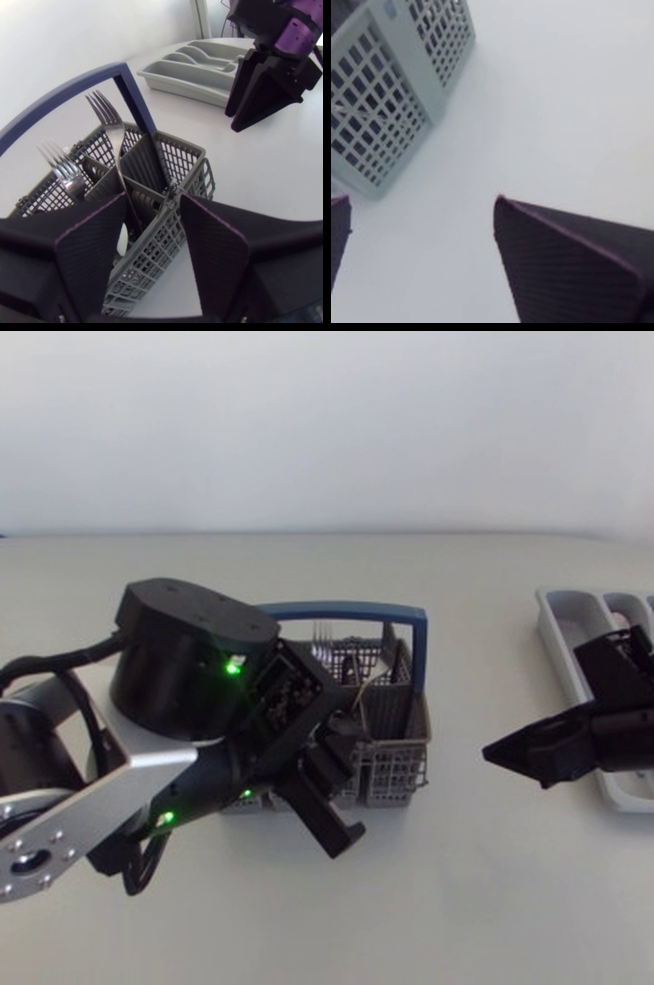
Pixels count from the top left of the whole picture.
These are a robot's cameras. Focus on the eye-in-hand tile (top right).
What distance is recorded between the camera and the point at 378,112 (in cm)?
18.3

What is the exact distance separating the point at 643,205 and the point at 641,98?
73mm

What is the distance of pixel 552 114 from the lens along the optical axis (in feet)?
0.777

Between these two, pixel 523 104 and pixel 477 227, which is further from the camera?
pixel 523 104

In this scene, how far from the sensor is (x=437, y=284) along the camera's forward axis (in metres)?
0.205

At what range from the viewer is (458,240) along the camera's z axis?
0.214 meters

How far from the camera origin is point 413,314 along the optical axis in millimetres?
199

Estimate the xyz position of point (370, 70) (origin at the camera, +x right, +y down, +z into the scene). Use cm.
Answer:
(-5.6, -4.2, 16.1)

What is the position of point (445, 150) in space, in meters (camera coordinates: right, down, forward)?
(-0.030, -0.007, 0.237)

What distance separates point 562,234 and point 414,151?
170mm

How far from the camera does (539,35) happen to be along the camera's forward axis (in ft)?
0.864

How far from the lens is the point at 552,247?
85 millimetres

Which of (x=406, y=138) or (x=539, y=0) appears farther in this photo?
(x=539, y=0)

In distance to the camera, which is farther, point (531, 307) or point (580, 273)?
point (531, 307)

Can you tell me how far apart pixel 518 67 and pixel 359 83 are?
5.07 inches

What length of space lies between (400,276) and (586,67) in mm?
183

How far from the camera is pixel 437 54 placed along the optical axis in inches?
8.36
